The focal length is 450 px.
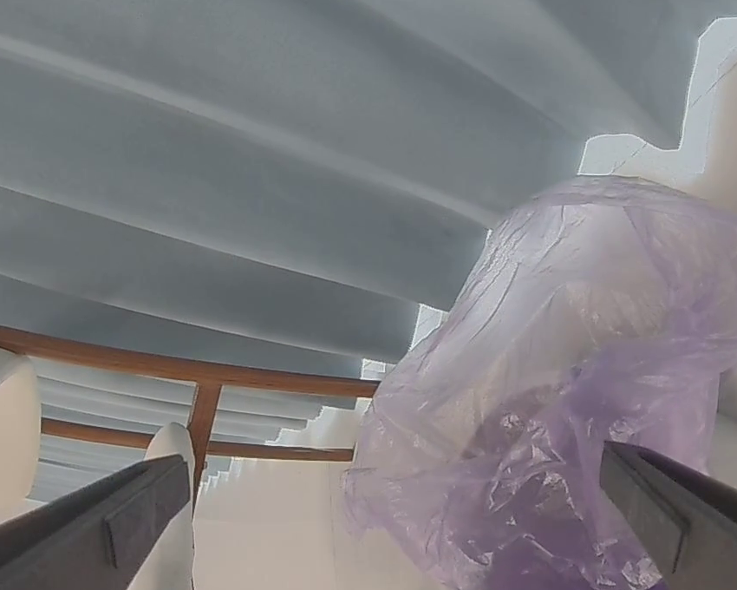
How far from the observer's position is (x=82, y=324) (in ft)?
2.020

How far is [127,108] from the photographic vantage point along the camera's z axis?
434mm

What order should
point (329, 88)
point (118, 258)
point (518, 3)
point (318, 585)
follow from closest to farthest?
point (518, 3), point (329, 88), point (118, 258), point (318, 585)

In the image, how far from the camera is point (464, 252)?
652 mm

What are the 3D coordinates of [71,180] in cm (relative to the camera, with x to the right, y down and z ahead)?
(-32.7, -11.7, 43.2)

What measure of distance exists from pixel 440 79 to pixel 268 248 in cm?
28.5

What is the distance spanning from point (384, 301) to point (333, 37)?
0.387m

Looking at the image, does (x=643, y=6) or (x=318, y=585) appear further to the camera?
(x=318, y=585)

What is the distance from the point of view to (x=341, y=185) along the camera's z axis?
0.556m

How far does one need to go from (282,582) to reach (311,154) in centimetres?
115.3

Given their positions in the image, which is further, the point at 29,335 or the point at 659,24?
the point at 29,335

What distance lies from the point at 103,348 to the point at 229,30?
0.383 metres

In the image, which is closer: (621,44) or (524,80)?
(621,44)

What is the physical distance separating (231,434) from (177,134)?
851mm

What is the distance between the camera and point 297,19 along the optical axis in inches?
13.98

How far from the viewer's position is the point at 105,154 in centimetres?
43.9

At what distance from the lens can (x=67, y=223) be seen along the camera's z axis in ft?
1.792

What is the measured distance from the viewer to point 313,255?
57.1 centimetres

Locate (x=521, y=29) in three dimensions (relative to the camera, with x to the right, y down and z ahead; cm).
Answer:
(13.4, -23.1, 33.9)

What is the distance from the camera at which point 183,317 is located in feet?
2.142

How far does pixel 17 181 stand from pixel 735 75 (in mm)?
817

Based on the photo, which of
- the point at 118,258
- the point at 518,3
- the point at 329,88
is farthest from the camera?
the point at 118,258

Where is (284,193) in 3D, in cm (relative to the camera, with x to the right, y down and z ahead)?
(-10.2, -12.2, 53.2)
